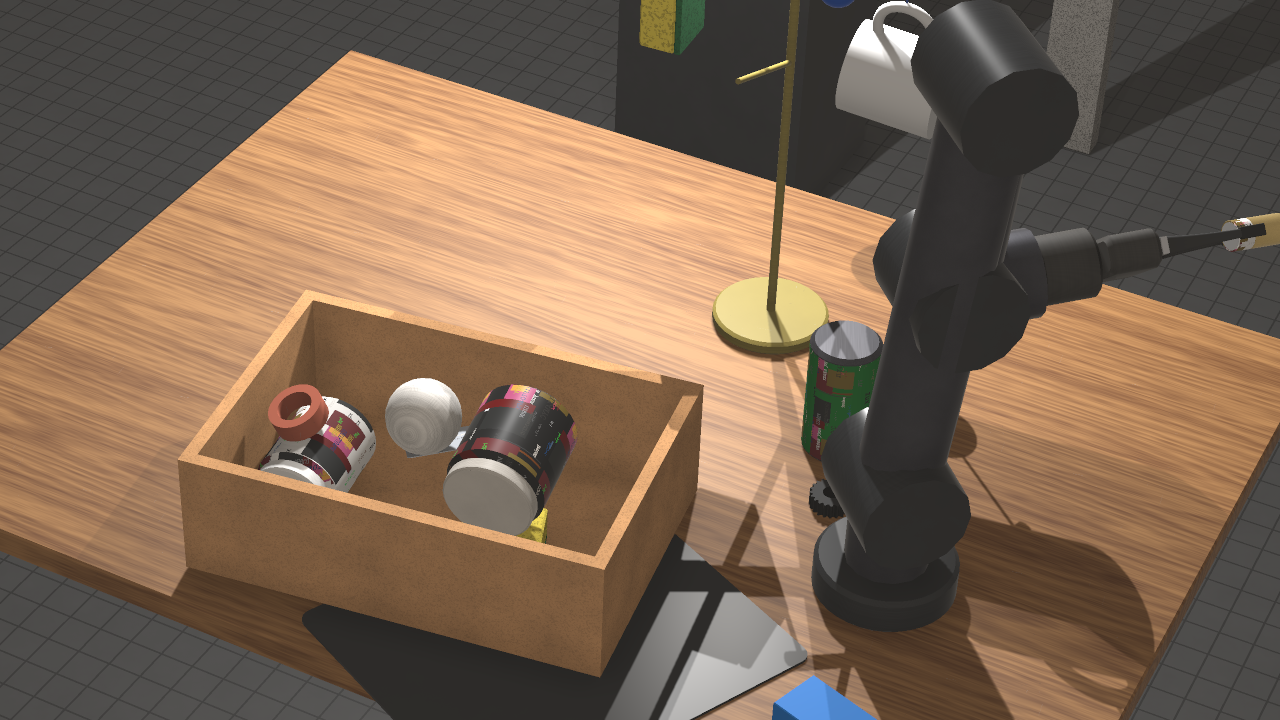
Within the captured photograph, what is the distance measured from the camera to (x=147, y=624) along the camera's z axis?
11.764 feet

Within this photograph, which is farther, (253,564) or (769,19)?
(769,19)

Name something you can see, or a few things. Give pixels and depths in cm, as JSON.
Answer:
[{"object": "mug", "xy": [885, 74], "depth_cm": 253.1}, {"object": "jar", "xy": [509, 459], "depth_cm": 236.9}]

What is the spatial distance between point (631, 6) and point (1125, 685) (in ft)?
6.708

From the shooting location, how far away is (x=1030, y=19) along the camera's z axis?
4.843m

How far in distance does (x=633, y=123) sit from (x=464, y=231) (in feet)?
4.896

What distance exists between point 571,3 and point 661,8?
2288mm

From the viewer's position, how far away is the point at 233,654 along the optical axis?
11.642 ft

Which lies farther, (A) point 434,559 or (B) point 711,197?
(B) point 711,197

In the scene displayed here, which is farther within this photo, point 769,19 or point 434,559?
point 769,19

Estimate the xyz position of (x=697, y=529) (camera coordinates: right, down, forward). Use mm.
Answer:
(51, 150, 2537)

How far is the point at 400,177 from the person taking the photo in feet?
9.716

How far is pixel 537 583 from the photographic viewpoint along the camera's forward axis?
92.15 inches

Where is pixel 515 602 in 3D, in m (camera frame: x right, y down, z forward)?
(-0.103, 0.200, 2.362)

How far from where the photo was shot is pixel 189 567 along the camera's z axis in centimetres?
246.9

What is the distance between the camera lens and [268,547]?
2422 millimetres

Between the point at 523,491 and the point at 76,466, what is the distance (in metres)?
0.462

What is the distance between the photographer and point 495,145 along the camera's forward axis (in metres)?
3.015
